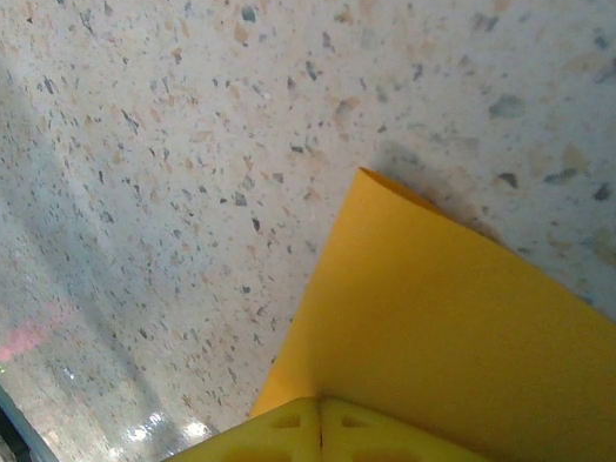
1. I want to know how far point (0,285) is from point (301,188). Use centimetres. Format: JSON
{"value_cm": 23.3}
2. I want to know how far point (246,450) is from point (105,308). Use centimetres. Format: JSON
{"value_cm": 10.1}
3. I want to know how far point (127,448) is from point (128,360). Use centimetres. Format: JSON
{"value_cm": 6.0}
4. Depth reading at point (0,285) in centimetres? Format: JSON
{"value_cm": 24.1}
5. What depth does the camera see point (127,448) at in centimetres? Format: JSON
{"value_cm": 18.8}
